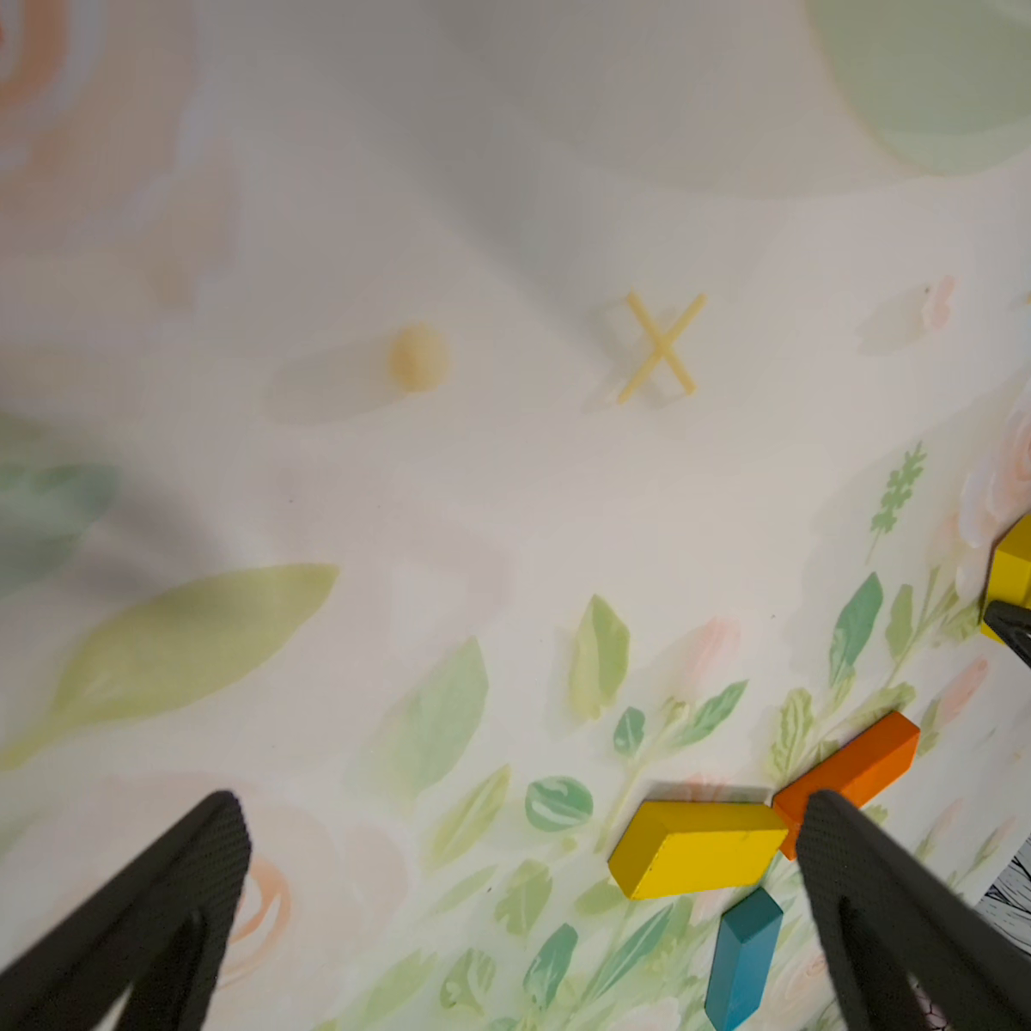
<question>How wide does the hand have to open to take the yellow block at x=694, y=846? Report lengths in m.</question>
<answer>0.037 meters.</answer>
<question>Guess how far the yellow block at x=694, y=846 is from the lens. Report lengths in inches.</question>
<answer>8.6 inches.</answer>
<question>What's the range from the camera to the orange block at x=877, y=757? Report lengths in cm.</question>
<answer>27.8 centimeters.</answer>
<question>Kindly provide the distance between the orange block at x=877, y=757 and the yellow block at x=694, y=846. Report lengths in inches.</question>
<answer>4.7 inches.</answer>
